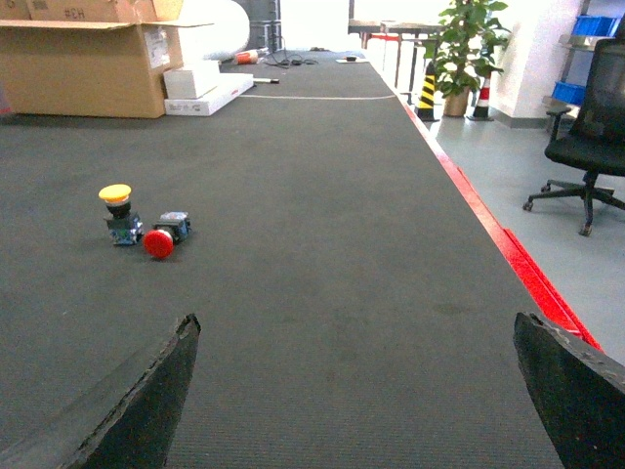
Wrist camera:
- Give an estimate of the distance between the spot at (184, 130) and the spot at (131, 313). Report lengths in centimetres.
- 74.8 cm
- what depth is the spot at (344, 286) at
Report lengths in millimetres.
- 470 mm
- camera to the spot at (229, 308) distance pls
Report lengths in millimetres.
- 431 mm
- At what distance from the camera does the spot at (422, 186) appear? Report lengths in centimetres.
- 75.6 cm
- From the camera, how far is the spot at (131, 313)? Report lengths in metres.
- 0.423 m
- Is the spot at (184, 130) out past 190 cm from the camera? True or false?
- False
